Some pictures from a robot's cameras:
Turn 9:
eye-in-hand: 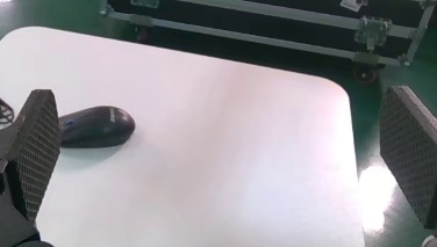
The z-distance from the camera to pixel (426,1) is 1.82 m.
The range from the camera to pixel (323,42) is 1.99 m.
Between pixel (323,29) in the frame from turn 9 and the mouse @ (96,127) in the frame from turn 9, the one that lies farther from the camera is pixel (323,29) in the frame from turn 9.
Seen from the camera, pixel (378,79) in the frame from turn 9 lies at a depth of 2.17 m.
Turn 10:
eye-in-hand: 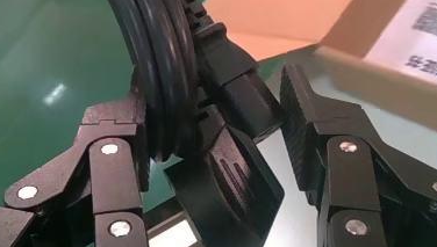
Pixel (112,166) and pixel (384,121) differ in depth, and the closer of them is pixel (112,166).
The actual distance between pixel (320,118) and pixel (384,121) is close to 0.24 m.
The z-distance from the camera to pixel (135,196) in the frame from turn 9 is 0.59 m.
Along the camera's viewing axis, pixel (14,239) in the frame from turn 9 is 0.09 m out.
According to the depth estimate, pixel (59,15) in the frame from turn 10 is 2.23 m from the camera.
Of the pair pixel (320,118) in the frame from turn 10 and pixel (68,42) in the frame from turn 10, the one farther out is pixel (68,42) in the frame from turn 10.
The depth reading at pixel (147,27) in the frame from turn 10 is 0.14 m.
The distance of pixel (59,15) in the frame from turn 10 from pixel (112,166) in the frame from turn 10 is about 2.28 m.
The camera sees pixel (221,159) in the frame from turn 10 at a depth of 0.15 m.
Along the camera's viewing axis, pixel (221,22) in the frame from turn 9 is 2.00 m out.
